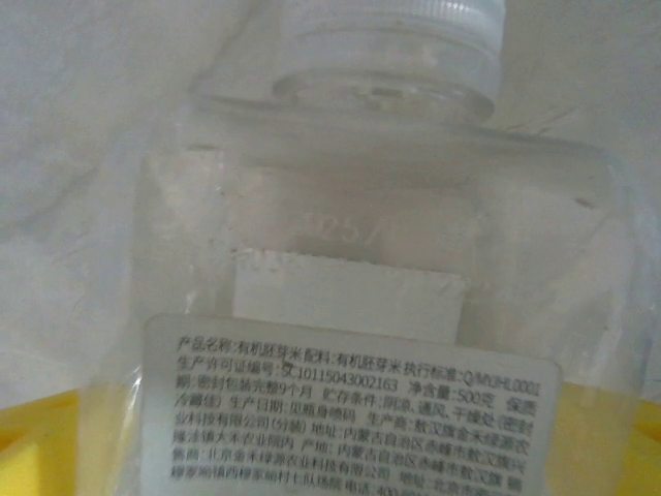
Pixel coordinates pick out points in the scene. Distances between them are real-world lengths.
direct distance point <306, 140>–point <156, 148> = 1.6 inches
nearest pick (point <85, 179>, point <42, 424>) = point <42, 424>
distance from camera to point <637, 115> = 4.0 inches
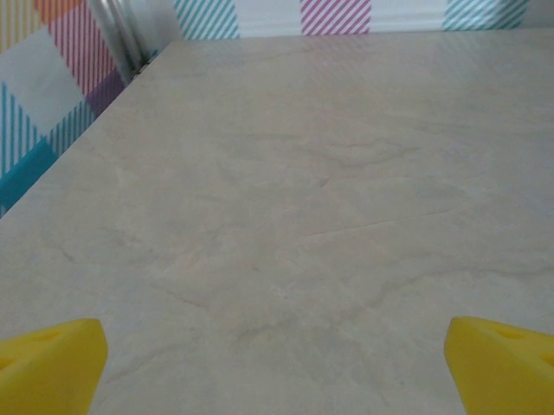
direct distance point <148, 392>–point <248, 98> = 11.1 inches
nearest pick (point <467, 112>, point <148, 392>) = point <148, 392>
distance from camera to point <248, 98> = 14.1 inches
